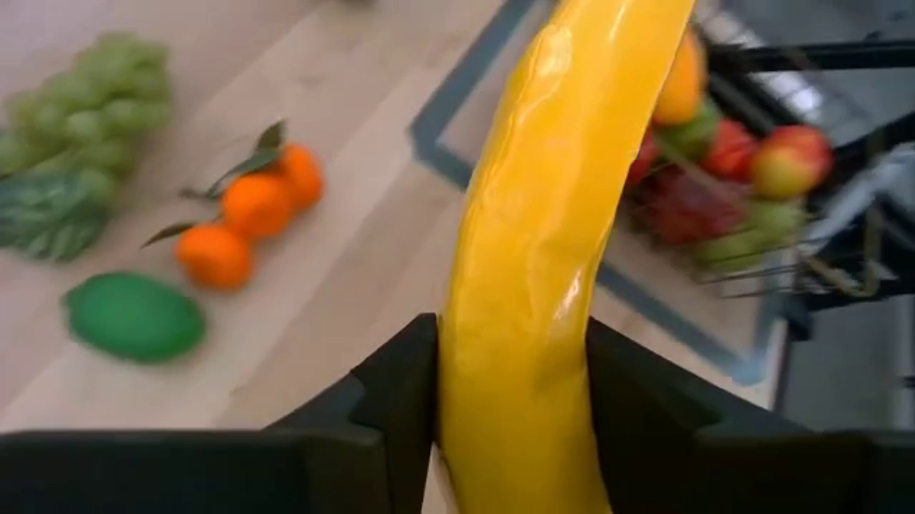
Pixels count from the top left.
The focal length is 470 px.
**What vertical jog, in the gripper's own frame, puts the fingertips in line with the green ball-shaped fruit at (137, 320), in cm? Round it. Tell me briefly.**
You'd move 6 cm down.

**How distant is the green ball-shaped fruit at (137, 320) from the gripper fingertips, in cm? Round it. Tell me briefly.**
approx 22 cm

